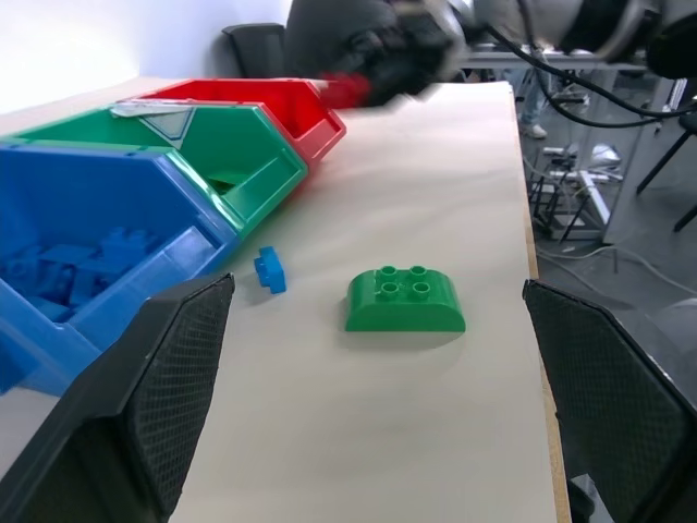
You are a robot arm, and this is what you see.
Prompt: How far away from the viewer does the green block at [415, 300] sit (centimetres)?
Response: around 22.1 centimetres

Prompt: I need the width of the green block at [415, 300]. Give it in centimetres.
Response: around 3.4 centimetres

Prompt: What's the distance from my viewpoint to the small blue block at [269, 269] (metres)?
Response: around 0.258 metres

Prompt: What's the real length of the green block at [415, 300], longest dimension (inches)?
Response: around 2.3 inches

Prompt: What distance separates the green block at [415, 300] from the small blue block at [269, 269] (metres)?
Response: around 0.091 metres

